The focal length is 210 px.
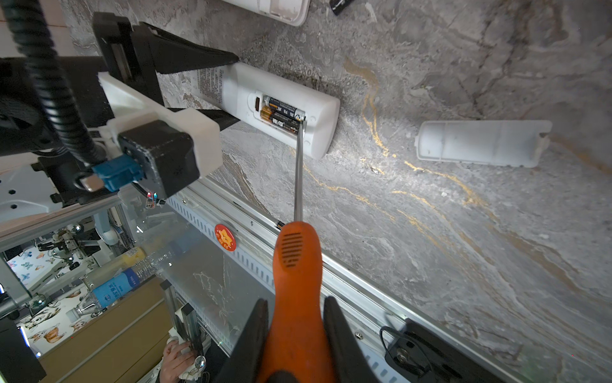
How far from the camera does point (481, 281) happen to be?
0.16 metres

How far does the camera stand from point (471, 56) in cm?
12.1

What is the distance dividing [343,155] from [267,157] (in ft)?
0.30

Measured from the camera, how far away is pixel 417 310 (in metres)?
0.20

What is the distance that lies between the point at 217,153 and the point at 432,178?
0.15 meters

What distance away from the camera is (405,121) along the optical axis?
151 millimetres

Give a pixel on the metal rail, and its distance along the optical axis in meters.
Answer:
[331,265], 0.248 meters

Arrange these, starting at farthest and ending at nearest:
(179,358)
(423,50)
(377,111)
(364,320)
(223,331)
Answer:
(179,358), (223,331), (364,320), (377,111), (423,50)

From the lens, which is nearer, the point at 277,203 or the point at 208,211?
the point at 277,203

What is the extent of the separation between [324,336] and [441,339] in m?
0.20

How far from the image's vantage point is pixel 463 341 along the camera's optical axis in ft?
0.62

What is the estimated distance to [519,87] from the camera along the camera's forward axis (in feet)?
0.38

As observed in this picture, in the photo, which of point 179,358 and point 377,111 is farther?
point 179,358

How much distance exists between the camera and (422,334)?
21.1cm

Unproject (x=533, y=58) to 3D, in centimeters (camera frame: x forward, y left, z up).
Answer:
(10.8, -12.3, 6.2)

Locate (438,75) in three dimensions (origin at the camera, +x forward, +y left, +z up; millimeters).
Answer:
(132, -91, 65)

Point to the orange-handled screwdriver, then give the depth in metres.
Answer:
[296, 265], 0.087 metres

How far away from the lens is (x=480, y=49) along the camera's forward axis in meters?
0.12

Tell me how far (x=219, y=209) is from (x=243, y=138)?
145 millimetres

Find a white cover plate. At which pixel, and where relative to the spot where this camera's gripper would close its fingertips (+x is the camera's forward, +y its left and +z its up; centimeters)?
[480, 142], offset (3.5, -11.5, 7.7)
